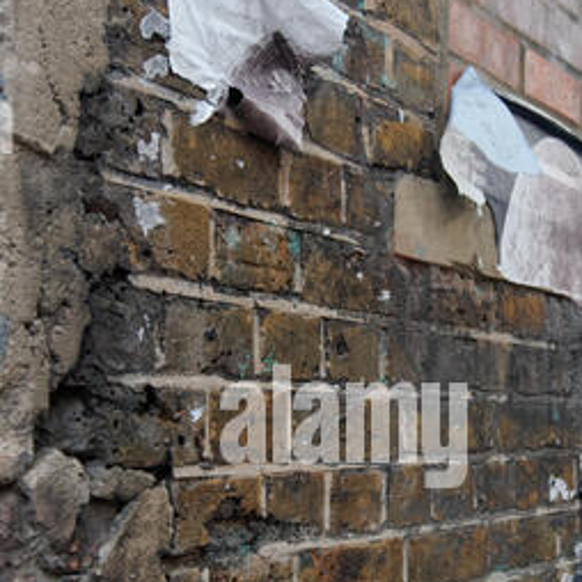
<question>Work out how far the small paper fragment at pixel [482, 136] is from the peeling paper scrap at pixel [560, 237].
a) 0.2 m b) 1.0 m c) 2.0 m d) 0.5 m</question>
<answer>a</answer>
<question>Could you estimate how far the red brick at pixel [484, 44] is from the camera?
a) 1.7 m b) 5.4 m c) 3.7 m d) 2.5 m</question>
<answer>a</answer>
